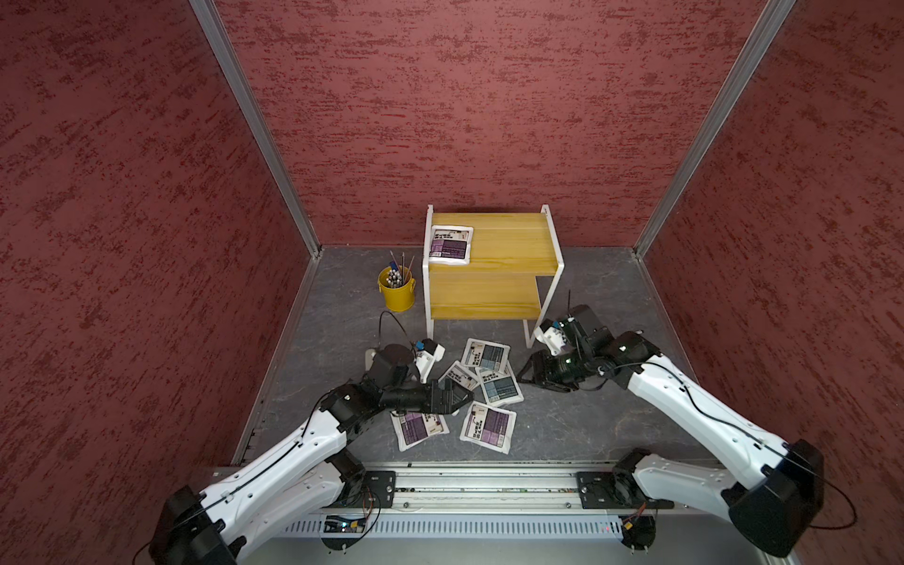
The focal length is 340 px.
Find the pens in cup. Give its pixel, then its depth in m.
(396, 278), 0.925 m
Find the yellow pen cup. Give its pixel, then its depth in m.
(400, 299), 1.027 m
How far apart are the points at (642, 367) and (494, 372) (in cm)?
46.3
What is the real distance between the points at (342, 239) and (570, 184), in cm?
81.9
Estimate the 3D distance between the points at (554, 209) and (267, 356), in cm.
100.1
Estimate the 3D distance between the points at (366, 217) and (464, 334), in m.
0.53
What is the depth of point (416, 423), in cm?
83.8
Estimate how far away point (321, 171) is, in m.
1.04
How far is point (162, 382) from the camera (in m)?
0.64
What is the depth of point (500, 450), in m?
0.81
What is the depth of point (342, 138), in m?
0.95
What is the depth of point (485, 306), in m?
0.88
